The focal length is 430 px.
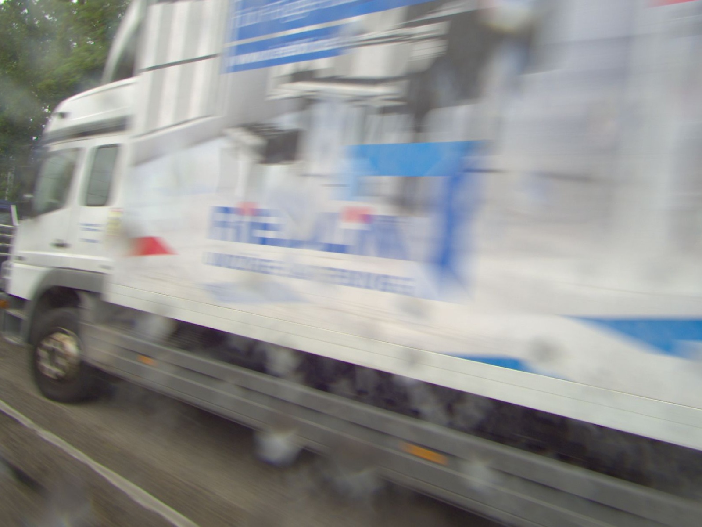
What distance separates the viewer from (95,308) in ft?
12.9

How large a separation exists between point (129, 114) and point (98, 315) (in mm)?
1700

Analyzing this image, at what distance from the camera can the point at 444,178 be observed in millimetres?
2187

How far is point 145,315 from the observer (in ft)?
11.3

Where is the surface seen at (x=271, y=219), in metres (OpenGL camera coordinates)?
(-0.49, 0.26, -2.73)

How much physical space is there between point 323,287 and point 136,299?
167 cm

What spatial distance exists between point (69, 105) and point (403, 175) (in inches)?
165

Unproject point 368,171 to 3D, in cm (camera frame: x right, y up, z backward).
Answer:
(10, 49, -240)

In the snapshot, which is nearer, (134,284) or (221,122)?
(221,122)

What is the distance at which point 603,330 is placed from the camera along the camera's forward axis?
1782 mm

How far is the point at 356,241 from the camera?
2.44 meters

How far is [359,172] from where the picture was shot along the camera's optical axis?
2.44 metres

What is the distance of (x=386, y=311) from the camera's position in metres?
2.27

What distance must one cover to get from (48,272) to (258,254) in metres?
2.99

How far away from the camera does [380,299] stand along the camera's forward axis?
230 cm

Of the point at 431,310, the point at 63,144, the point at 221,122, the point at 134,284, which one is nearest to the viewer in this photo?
the point at 431,310

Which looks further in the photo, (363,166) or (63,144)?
(63,144)

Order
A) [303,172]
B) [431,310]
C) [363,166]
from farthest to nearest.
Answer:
[303,172] → [363,166] → [431,310]

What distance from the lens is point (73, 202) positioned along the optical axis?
4220 mm

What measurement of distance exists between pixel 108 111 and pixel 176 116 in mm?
1358

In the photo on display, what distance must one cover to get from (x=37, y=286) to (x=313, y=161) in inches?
132

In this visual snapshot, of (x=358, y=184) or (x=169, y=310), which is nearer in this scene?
(x=358, y=184)

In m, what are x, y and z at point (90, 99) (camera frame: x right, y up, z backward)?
(-2.60, 1.57, -4.45)
